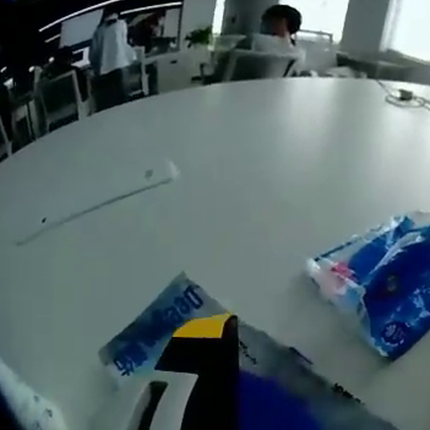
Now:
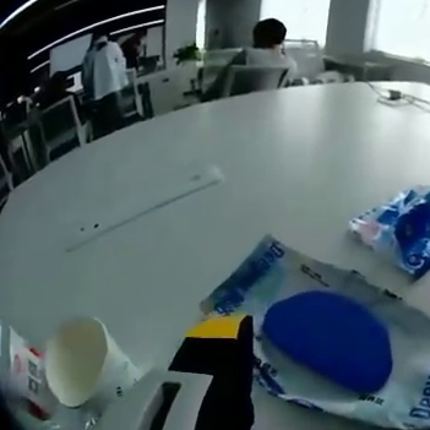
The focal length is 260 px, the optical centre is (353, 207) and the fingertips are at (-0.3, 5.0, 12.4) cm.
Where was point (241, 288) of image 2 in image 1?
[144, 342]
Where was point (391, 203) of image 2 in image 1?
[376, 235]
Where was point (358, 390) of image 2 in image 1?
out of view
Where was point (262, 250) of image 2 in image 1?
[173, 294]
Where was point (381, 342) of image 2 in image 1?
out of view
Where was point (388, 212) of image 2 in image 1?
[370, 248]
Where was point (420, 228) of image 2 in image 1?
[411, 278]
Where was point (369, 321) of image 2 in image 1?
[303, 429]
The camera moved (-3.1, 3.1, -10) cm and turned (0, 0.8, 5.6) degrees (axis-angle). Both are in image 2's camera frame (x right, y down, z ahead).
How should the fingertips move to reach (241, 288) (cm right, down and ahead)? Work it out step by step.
Same point in image 1: (144, 342)
Lens distortion: too large to triangulate
Depth by eye ≈ 21.2 cm
Right of the camera ≈ -10.1 cm
Down from the camera ≈ 7.3 cm
Offset = (right, down, depth) - fingertips = (-10.1, 7.3, 21.2) - (-0.3, 5.0, 12.4) = (-9.8, 2.3, 8.8) cm
Between the fingers? no
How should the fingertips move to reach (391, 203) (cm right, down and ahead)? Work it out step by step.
Same point in image 1: (376, 235)
Lens distortion: small
Without the rotation = (376, 235) rotated by (0, -0.8, -5.6) degrees = (375, 233)
Parallax in y = 233 - 203 = 30 px
Pixels from centre = 233 - 207 = 26 px
Depth = (focal length · move down - pixels from centre · move ahead) / parallax = (260 · 3.1 - 26 · (-10)) / 30 = (806 - (-260)) / 30 = 1066 / 30 = 35.5 cm
Right of the camera = (x - centre x) · depth / focal length = (391 - 353) · 35.5 / 260 = 5.2 cm
Down from the camera = (y - centre y) · depth / focal length = (203 - 207) · 35.5 / 260 = -0.5 cm
Offset = (right, down, depth) - fingertips = (5.2, -0.5, 35.5) - (-0.3, 5.0, 12.4) = (5.5, -5.5, 23.1) cm
Between the fingers? no
